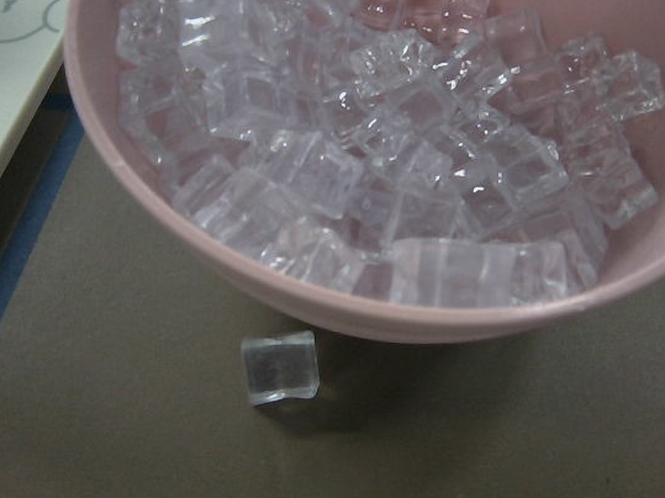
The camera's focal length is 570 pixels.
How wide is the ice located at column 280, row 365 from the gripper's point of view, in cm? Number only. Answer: 2.5
